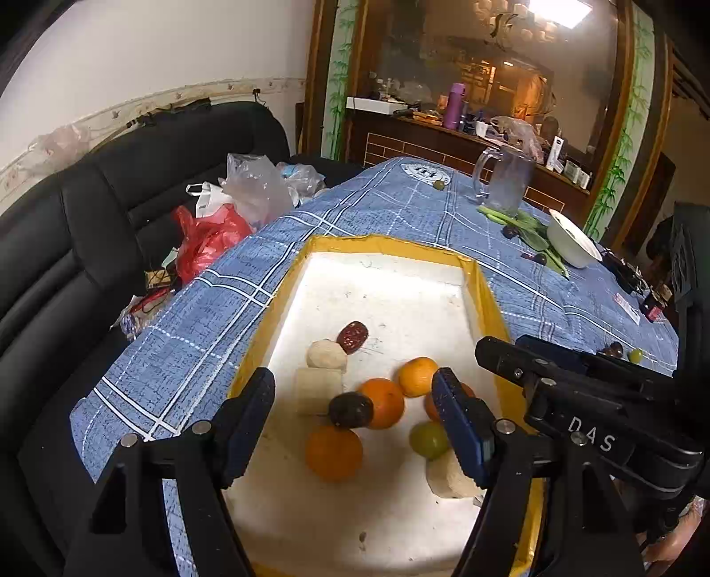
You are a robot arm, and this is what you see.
Of the point at (261, 196) and the point at (143, 353), the more distant from the viewpoint is the point at (261, 196).
Straight-line distance, the point at (276, 354) to the point at (261, 196): 21.3 inches.
Going straight from the point at (143, 353) to the point at (165, 127) covers 36.2 inches.
The distance from the point at (284, 477) to the point at (566, 283) is 17.5 inches.
Measured from the camera, the point at (165, 127) is 25.0 inches away.
The point at (276, 354) appears at a camera distance of 8.2 inches.
